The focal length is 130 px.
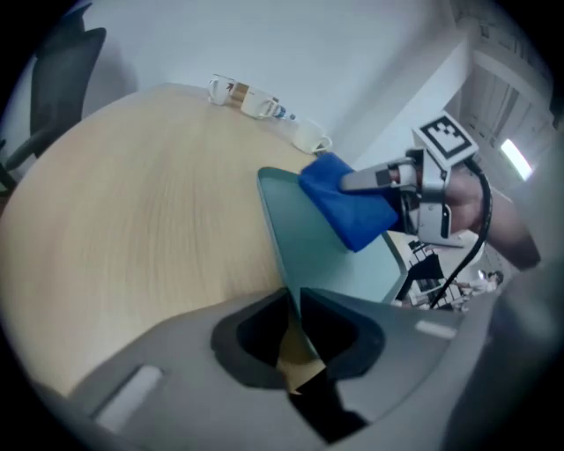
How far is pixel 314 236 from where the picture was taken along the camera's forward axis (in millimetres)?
173

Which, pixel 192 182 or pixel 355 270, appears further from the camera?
pixel 355 270

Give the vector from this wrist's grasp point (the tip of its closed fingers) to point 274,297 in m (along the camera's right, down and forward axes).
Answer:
(-0.015, 0.000, -0.020)

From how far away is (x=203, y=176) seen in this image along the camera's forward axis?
139mm

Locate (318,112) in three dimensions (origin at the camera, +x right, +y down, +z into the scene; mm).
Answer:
(241, -783, 747)

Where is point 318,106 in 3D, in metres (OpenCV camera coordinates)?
(0.234, -0.803, 0.708)

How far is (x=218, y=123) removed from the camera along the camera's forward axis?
0.238 meters

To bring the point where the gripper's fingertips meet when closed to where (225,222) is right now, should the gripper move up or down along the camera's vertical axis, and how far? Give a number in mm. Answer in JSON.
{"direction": "up", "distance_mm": 55}

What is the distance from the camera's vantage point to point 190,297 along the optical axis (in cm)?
7.4

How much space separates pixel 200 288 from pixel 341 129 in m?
1.278

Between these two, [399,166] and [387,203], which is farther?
[387,203]

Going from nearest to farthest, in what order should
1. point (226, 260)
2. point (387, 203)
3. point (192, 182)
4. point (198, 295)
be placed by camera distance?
point (198, 295) → point (226, 260) → point (192, 182) → point (387, 203)

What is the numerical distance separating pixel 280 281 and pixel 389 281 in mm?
213

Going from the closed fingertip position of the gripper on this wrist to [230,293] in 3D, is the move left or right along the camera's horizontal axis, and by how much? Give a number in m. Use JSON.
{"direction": "left", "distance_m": 0.048}

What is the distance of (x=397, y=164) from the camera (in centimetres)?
12.1

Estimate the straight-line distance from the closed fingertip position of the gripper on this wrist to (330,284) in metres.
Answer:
0.060

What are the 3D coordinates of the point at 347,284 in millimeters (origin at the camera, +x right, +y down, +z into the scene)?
(82, 77, 153)

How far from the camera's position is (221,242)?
0.358 ft

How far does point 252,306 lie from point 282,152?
31.5cm

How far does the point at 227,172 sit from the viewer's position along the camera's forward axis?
164mm

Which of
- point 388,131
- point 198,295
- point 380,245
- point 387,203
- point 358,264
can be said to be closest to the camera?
point 198,295

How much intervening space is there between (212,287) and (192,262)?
0.024 metres

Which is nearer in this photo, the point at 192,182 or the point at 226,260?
the point at 226,260

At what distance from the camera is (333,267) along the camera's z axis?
0.157 meters

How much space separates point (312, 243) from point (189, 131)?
0.896ft

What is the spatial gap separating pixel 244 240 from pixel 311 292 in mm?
75

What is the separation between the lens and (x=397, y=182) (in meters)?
0.127
